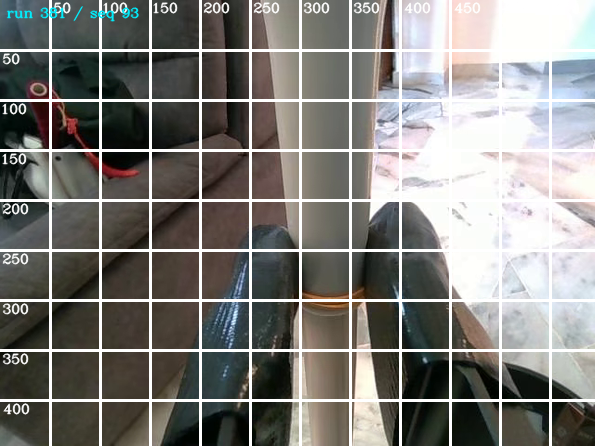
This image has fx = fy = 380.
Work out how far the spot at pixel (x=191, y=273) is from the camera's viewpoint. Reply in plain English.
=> The spot at pixel (x=191, y=273) appears at a camera distance of 82.4 cm.
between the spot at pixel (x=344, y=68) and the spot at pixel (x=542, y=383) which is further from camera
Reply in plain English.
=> Out of the spot at pixel (x=344, y=68) and the spot at pixel (x=542, y=383), the one further from the camera is the spot at pixel (x=542, y=383).
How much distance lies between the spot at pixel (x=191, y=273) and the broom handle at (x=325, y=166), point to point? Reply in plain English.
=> distance from the spot at pixel (x=191, y=273) to the broom handle at (x=325, y=166) is roughly 79.4 cm
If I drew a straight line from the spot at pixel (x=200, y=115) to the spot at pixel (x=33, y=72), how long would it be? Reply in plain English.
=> A string stretched from the spot at pixel (x=200, y=115) to the spot at pixel (x=33, y=72) would measure 36.1 cm.
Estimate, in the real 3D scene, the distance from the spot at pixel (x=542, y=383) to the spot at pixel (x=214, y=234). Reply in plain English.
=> The spot at pixel (x=542, y=383) and the spot at pixel (x=214, y=234) sit about 66.1 cm from each other.
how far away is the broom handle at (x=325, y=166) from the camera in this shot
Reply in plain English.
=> The broom handle at (x=325, y=166) lies at roughly 7.8 cm from the camera.
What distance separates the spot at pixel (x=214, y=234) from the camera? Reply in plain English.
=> The z-distance from the camera to the spot at pixel (x=214, y=234) is 85.9 cm.
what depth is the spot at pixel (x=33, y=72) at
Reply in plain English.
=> The depth at the spot at pixel (x=33, y=72) is 81.1 cm.
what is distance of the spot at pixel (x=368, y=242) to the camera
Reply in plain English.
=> From the viewpoint of this photo, the spot at pixel (x=368, y=242) is 9.3 cm away.
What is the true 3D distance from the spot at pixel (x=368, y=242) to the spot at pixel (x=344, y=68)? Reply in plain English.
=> The Euclidean distance from the spot at pixel (x=368, y=242) to the spot at pixel (x=344, y=68) measures 4.2 cm.
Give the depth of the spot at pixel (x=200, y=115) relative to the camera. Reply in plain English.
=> The distance between the lens and the spot at pixel (x=200, y=115) is 84.3 cm.
